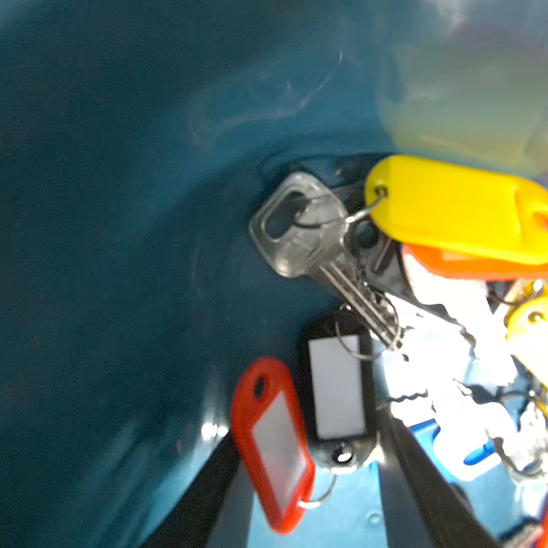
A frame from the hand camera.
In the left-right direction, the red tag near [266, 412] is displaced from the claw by 0.011 metres to the left.
